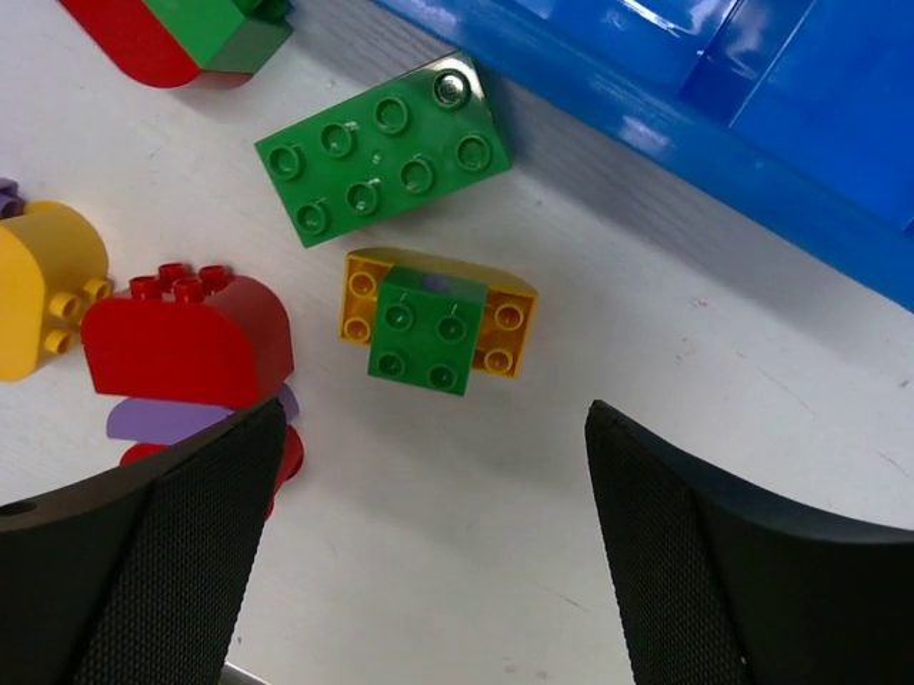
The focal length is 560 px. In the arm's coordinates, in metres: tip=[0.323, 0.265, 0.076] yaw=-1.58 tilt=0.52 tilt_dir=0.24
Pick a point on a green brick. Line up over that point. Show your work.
Green brick: pixel (430, 313)
Where the gripper would land: (446, 378)
Error right in the image ≈ -0.005 m
Error up in the image ≈ 0.019 m
Image right, in the arm's axes = (cos(yaw), sin(yaw)) = (cos(-1.58), sin(-1.58)) = (-0.009, -1.000)
Image up, in the arm's axes = (-sin(yaw), cos(yaw)) = (1.000, -0.009)
Move = error right · image right + error up · image up = -0.005 · (-0.009, -1.000) + 0.019 · (1.000, -0.009) = (0.019, 0.005) m
Target = tip + move = (0.323, 0.265) + (0.019, 0.005) = (0.342, 0.270) m
Distance to move = √(0.019² + 0.005²) = 0.01965 m
Lined up before moving (within 0.02 m)? 0.01965 < 0.02, so yes
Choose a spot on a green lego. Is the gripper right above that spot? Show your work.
Green lego: pixel (410, 141)
Where the gripper would land: (446, 378)
Error right in the image ≈ -0.010 m
Error up in the image ≈ 0.067 m
Image right, in the arm's axes = (cos(yaw), sin(yaw)) = (cos(-1.58), sin(-1.58)) = (-0.009, -1.000)
Image up, in the arm's axes = (-sin(yaw), cos(yaw)) = (1.000, -0.009)
Move = error right · image right + error up · image up = -0.010 · (-0.009, -1.000) + 0.067 · (1.000, -0.009) = (0.067, 0.009) m
Target = tip + move = (0.323, 0.265) + (0.067, 0.009) = (0.390, 0.274) m
Distance to move = √(0.067² + 0.009²) = 0.068 m
Lined up (within 0.02 m)? 0.068 ≥ 0.02, so no
